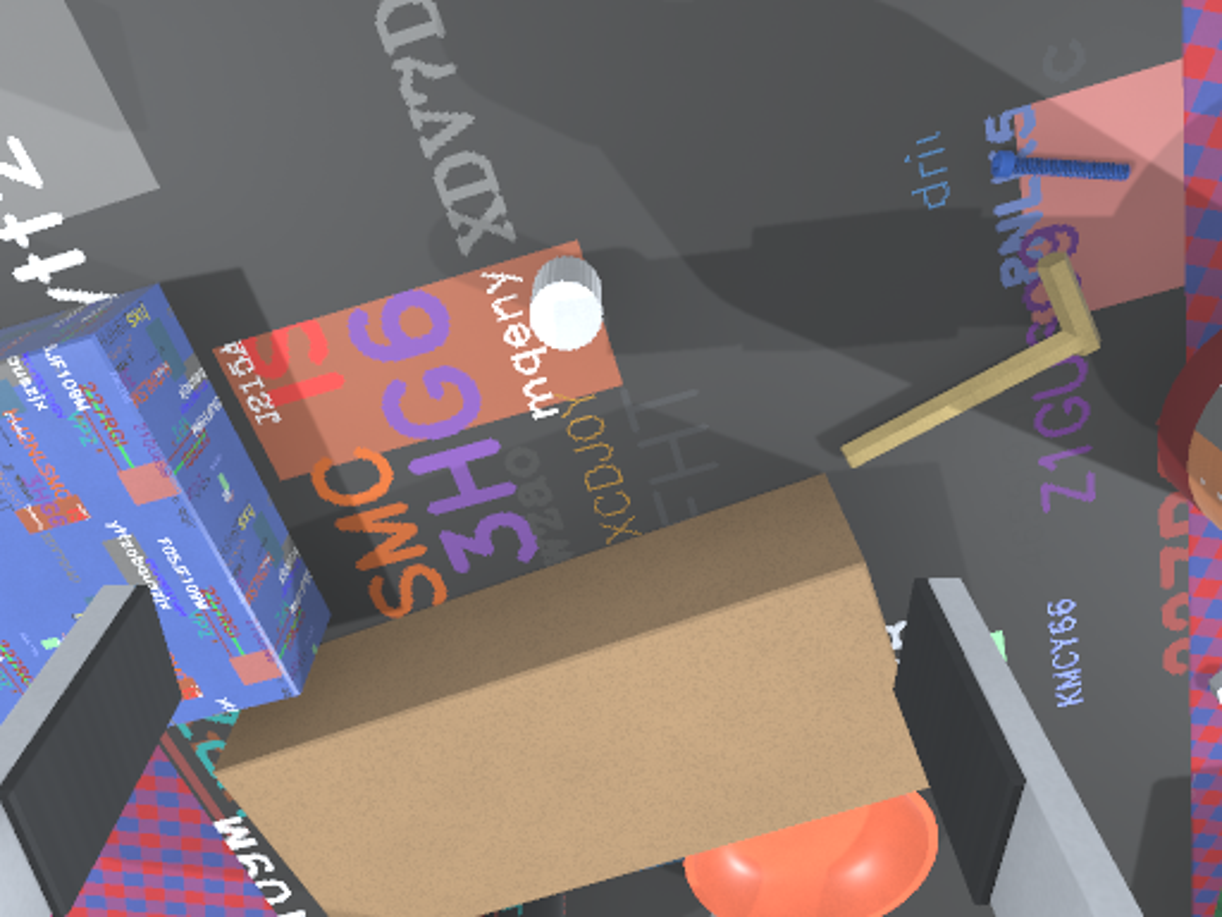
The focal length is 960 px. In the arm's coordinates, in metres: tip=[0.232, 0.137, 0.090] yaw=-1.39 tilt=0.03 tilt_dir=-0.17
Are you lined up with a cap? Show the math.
Cap: pixel (566, 304)
Going straight down, the gripper lands at: (556, 351)
Gap right in the picture ≈ 0.004 m
Gap up in the picture ≈ 0.020 m
Picture right, in the arm's axes = (cos(yaw), sin(yaw)) = (cos(-1.39), sin(-1.39)) = (0.180, -0.984)
Picture up, in the arm's axes = (-sin(yaw), cos(yaw)) = (0.984, 0.180)
Move = gap right × picture right + gap up × picture up = 0.004 × (0.180, -0.984) + 0.020 × (0.984, 0.180) = (0.020, 0.000) m
Target = tip + move = (0.232, 0.137) + (0.020, 0.000) = (0.252, 0.137) m
Distance to move = √(0.020² + 0.000²) = 0.02000 m
Lined up (within 0.02 m)? 0.02000 ≥ 0.02, so no
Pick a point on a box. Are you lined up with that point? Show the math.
Box: pixel (585, 719)
Going straight down, the gripper lands at: (556, 351)
Gap right in the picture ≈ 0.006 m
Gap up in the picture ≈ -0.082 m
Picture right, in the arm's axes = (cos(yaw), sin(yaw)) = (cos(-1.39), sin(-1.39)) = (0.180, -0.984)
Picture up, in the arm's axes = (-sin(yaw), cos(yaw)) = (0.984, 0.180)
Move = gap right × picture right + gap up × picture up = 0.006 × (0.180, -0.984) + (-0.082) × (0.984, 0.180) = (-0.080, -0.021) m
Target = tip + move = (0.232, 0.137) + (-0.080, -0.021) = (0.152, 0.116) m
Distance to move = √((-0.080)² + (-0.021)²) = 0.083 m
Lined up (within 0.02 m)? 0.083 ≥ 0.02, so no
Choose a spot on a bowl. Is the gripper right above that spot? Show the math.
Bowl: pixel (822, 865)
Going straight down, the gripper lands at: (556, 351)
Gap right in the picture ≈ 0.086 m
Gap up in the picture ≈ -0.189 m
Picture right, in the arm's axes = (cos(yaw), sin(yaw)) = (cos(-1.39), sin(-1.39)) = (0.180, -0.984)
Picture up, in the arm's axes = (-sin(yaw), cos(yaw)) = (0.984, 0.180)
Move = gap right × picture right + gap up × picture up = 0.086 × (0.180, -0.984) + (-0.189) × (0.984, 0.180) = (-0.170, -0.119) m
Target = tip + move = (0.232, 0.137) + (-0.170, -0.119) = (0.062, 0.018) m
Distance to move = √((-0.170)² + (-0.119)²) = 0.208 m
Lined up (within 0.02 m)? 0.208 ≥ 0.02, so no
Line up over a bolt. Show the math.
Bolt: pixel (1056, 168)
Going straight down, the gripper lands at: (556, 351)
Gap right in the picture ≈ 0.117 m
Gap up in the picture ≈ 0.047 m
Picture right, in the arm's axes = (cos(yaw), sin(yaw)) = (cos(-1.39), sin(-1.39)) = (0.180, -0.984)
Picture up, in the arm's axes = (-sin(yaw), cos(yaw)) = (0.984, 0.180)
Move = gap right × picture right + gap up × picture up = 0.117 × (0.180, -0.984) + 0.047 × (0.984, 0.180) = (0.067, -0.107) m
Target = tip + move = (0.232, 0.137) + (0.067, -0.107) = (0.299, 0.030) m
Distance to move = √(0.067² + (-0.107)²) = 0.126 m
Lined up before moving (within 0.02 m)? 0.126 ≥ 0.02, so no
